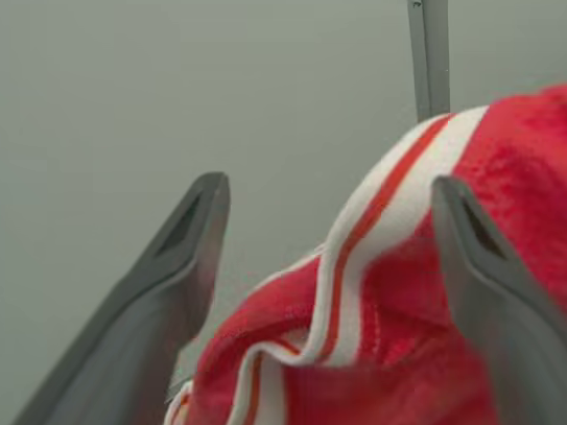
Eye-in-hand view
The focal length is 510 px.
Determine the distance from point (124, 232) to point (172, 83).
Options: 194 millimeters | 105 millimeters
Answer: 194 millimeters
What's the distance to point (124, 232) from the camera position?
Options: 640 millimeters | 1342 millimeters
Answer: 640 millimeters
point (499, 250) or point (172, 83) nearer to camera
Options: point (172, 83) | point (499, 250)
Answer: point (499, 250)
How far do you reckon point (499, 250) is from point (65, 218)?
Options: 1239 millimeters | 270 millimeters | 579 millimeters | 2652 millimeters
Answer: 579 millimeters
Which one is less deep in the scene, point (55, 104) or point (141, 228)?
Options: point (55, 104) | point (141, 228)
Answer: point (55, 104)
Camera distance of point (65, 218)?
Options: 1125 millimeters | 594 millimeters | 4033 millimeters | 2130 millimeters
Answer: 594 millimeters
